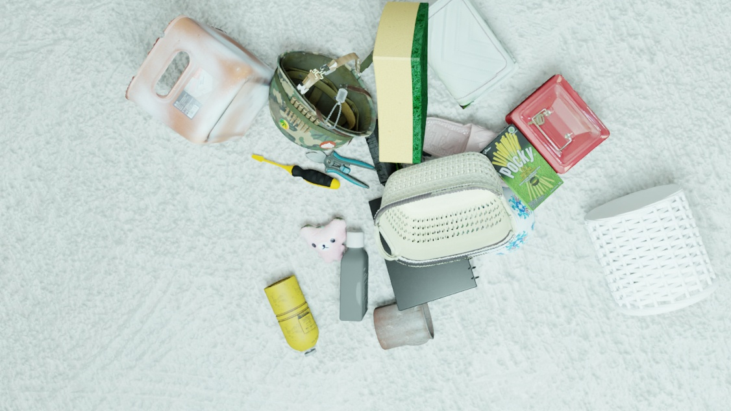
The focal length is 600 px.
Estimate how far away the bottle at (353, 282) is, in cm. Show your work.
Edges: (355, 230), (353, 321)
Actual size parallel to the image plane ~ 18.4 cm
Size in pixels = sqrt((355 - 353)**2 + (321 - 230)**2) = 91 px
Distance = focal length * actual size / size in pixels = 600 * 18.4 / 91 = 121.3 cm
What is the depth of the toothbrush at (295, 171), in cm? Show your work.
Edges: (252, 154), (339, 187)
Actual size parallel to the image plane ~ 19.3 cm
Size in pixels = sqrt((339 - 252)**2 + (187 - 154)**2) = 93 px
Distance = focal length * actual size / size in pixels = 600 * 19.3 / 93 = 124.5 cm
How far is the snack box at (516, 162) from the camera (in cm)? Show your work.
Edges: (495, 137), (548, 197)
Actual size parallel to the image plane ~ 14.9 cm
Size in pixels = sqrt((548 - 495)**2 + (197 - 137)**2) = 80 px
Distance = focal length * actual size / size in pixels = 600 * 14.9 / 80 = 111.8 cm
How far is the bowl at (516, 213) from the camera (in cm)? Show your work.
Edges: (507, 187), (475, 256)
Actual size parallel to the image plane ~ 15.2 cm
Size in pixels = sqrt((507 - 475)**2 + (256 - 187)**2) = 76 px
Distance = focal length * actual size / size in pixels = 600 * 15.2 / 76 = 120.0 cm
